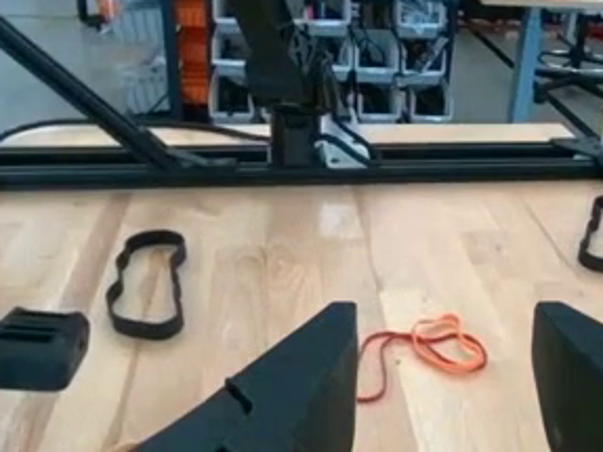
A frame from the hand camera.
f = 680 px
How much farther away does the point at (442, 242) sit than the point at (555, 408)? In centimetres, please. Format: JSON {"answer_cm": 55.1}
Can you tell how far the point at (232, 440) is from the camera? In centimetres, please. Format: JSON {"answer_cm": 6.4}
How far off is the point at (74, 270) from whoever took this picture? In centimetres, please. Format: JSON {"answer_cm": 61.1}
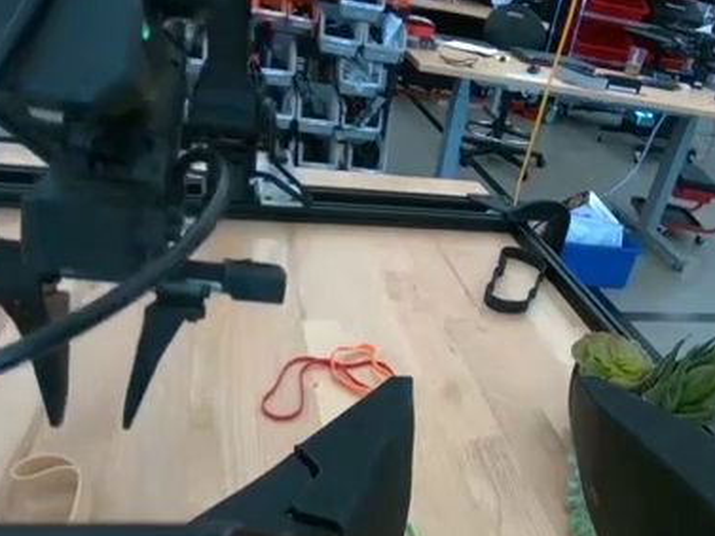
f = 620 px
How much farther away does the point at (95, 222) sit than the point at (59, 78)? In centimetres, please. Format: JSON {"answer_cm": 4.3}
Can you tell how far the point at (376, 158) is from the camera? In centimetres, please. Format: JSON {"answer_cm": 242.1}
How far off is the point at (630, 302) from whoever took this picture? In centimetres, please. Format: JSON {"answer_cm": 240.4}
